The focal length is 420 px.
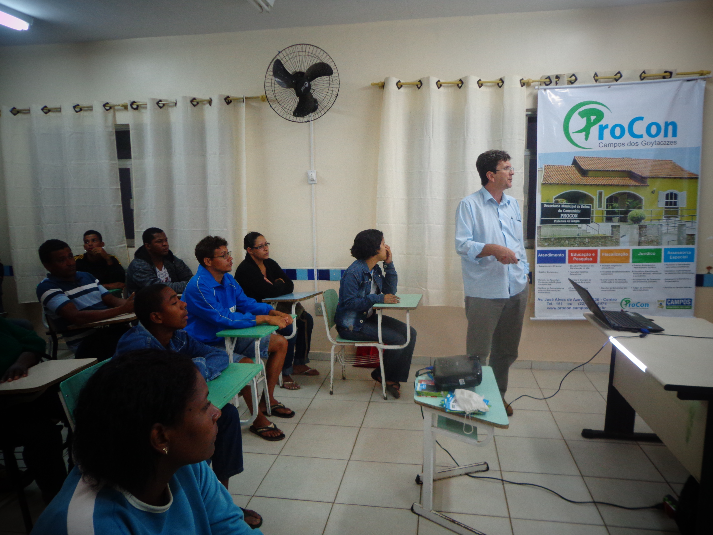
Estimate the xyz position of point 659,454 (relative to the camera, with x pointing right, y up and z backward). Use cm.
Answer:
(159, -98, -221)

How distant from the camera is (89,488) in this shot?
0.72m

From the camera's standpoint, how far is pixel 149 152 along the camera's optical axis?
367 cm

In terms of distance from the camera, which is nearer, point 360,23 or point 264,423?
point 264,423

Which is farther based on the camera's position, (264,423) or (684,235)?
(684,235)

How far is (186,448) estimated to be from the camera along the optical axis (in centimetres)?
81

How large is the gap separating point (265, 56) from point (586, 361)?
3.73 metres

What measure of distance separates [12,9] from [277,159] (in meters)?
2.23

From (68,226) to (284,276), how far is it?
2.11m

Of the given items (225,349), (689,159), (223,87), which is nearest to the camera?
(225,349)

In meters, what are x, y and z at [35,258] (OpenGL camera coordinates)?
(-2.97, 0.08, -3.88)

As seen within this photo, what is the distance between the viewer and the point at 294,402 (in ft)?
9.76

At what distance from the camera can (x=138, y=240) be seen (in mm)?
3752

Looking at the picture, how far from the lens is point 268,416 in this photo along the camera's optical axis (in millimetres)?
2742

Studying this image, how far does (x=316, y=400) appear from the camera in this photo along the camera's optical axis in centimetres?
301

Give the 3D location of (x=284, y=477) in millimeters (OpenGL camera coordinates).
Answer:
(-355, -1038, -2082)

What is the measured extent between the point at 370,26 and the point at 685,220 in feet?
9.46

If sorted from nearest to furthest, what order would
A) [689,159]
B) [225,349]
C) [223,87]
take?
[225,349]
[689,159]
[223,87]

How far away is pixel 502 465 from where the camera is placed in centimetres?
214

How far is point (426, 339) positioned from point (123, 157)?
3335mm

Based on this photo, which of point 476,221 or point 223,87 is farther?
point 223,87

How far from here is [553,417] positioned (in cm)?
265

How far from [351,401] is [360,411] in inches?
6.6
